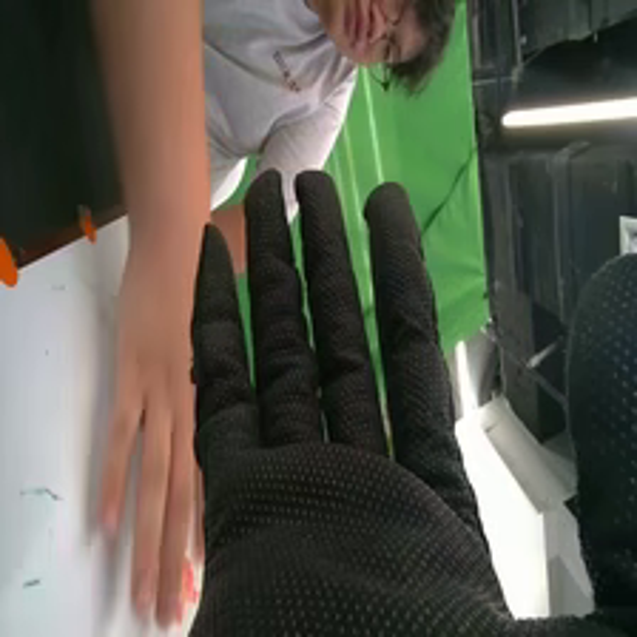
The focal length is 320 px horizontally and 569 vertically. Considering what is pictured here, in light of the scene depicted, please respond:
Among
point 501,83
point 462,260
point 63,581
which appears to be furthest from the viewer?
point 501,83

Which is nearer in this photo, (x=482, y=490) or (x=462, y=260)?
(x=462, y=260)

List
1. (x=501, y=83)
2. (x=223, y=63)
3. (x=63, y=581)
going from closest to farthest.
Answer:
(x=63, y=581)
(x=223, y=63)
(x=501, y=83)

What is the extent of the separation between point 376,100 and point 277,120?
0.72 metres

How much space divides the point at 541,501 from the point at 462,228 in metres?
1.84

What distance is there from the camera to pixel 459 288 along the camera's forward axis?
4.989 ft

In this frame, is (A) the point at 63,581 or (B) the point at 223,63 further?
(B) the point at 223,63

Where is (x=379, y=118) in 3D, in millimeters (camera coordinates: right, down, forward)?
(237, -454, 1303)

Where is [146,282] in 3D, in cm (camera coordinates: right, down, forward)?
(-13.0, -1.4, 23.8)

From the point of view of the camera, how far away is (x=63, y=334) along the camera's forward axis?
21.0 centimetres

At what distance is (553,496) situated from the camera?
8.172ft

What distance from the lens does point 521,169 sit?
7.035 feet

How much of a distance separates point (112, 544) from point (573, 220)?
2.37 m

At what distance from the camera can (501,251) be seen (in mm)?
2445

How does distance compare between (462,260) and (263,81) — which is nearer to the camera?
(263,81)

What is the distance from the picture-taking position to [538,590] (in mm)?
2602

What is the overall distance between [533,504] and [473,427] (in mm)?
644

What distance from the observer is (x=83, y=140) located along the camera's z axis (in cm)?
26.6

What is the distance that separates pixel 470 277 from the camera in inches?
59.63

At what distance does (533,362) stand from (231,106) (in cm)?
254.6

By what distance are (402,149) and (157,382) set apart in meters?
1.27

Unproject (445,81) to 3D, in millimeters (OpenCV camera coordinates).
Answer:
(516, -554, 1334)

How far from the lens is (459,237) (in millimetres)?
1465
